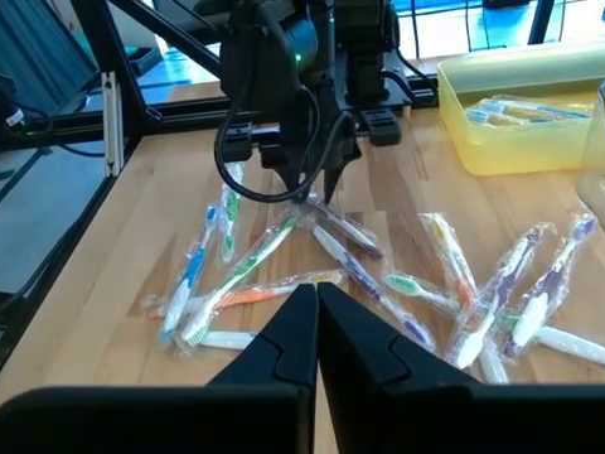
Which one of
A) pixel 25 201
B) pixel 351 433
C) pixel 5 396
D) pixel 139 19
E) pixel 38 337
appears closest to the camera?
pixel 351 433

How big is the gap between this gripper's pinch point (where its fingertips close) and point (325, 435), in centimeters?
21.4

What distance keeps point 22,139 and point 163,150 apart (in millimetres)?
275

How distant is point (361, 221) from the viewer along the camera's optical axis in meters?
0.44

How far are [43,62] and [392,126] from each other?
2.92 m

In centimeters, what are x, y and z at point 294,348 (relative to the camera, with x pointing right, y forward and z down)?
(-0.1, 6.8, 2.0)

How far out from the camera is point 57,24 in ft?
8.84

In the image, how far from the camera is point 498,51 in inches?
22.97

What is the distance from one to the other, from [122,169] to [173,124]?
0.11 m

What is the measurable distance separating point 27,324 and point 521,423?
46.5cm

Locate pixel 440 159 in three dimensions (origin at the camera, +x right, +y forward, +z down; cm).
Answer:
(16.7, 50.3, -8.2)

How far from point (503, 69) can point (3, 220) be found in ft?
7.31

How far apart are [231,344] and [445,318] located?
0.18 m

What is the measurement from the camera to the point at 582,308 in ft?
1.09

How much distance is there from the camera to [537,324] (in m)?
0.31

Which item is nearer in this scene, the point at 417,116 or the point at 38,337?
the point at 38,337

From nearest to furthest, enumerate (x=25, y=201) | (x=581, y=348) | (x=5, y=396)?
(x=581, y=348)
(x=5, y=396)
(x=25, y=201)

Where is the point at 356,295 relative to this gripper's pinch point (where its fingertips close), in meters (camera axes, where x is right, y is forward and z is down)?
(0.042, 0.256, 0.043)

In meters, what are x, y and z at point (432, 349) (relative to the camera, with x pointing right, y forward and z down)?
(0.099, 0.317, 0.094)

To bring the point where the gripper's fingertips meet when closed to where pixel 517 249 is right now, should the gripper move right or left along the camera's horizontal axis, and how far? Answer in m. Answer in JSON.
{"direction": "right", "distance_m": 0.191}

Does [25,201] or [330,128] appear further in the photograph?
[25,201]

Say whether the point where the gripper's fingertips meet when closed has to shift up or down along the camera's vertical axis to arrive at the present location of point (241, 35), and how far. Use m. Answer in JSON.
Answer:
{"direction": "up", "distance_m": 0.154}

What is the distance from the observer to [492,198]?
44.1cm

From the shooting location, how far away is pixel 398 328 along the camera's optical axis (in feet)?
1.09

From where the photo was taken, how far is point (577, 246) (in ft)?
1.24

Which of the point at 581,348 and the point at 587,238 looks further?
the point at 587,238

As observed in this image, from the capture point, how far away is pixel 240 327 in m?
0.35
